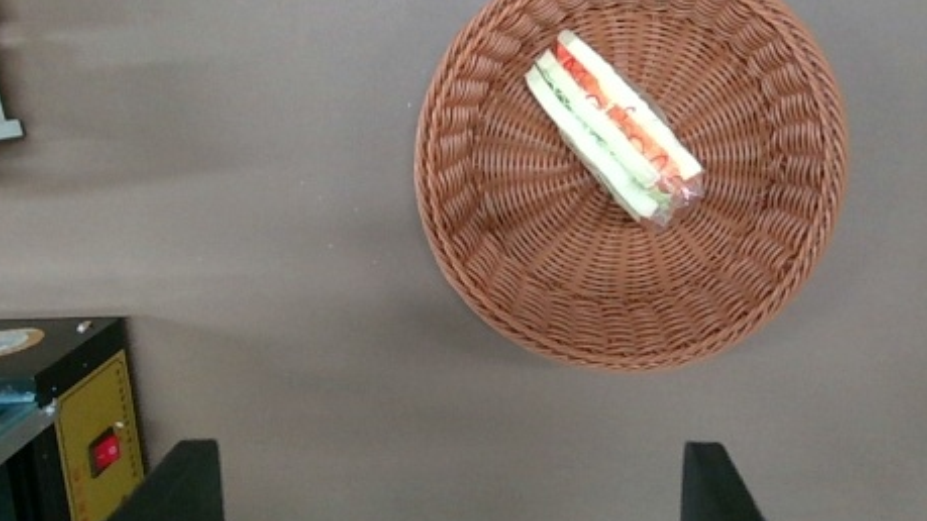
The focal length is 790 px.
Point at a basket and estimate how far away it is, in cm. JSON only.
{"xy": [588, 287], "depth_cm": 59.3}
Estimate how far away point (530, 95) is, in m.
0.56
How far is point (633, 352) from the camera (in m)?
0.57
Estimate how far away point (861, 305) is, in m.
0.60
